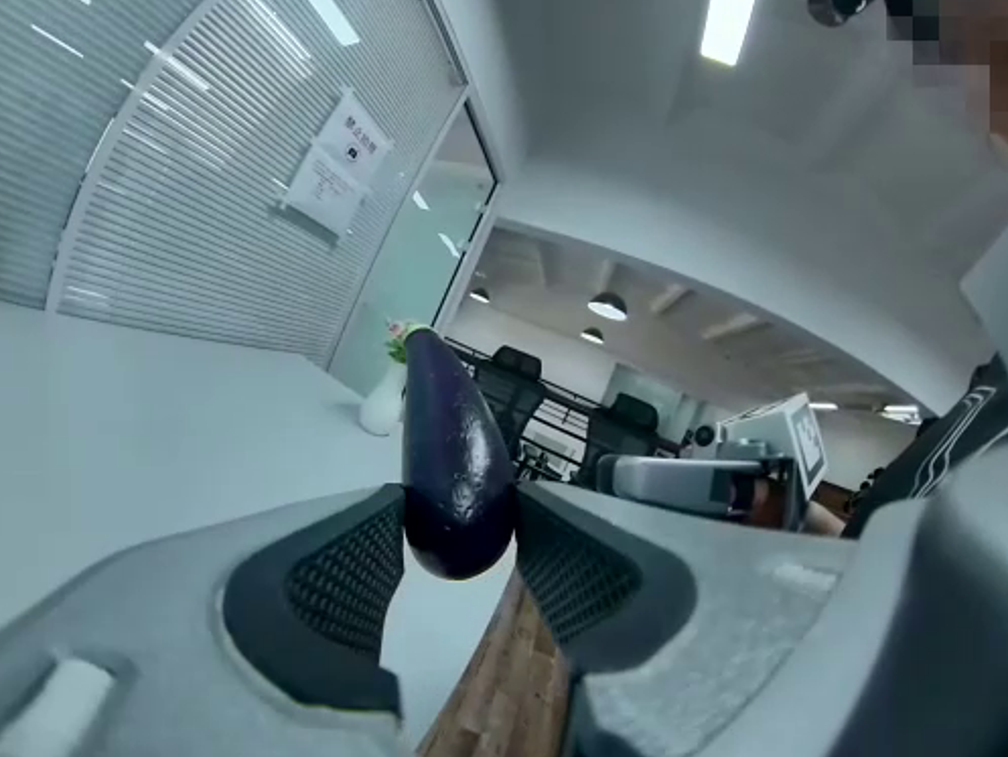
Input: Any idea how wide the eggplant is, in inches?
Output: 1.5 in.
